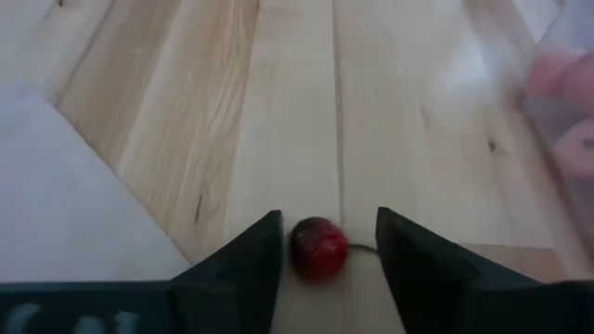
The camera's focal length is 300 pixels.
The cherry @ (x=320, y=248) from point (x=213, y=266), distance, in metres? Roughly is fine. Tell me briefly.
It's about 0.04 metres.
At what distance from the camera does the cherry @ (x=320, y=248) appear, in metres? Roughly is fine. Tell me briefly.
Looks like 0.09 metres.
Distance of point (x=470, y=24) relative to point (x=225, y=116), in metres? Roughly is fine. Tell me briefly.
Roughly 0.17 metres in a straight line.
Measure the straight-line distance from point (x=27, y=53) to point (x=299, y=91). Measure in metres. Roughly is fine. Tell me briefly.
approx 0.13 metres
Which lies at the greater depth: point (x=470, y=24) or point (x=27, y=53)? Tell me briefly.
Farther: point (x=470, y=24)
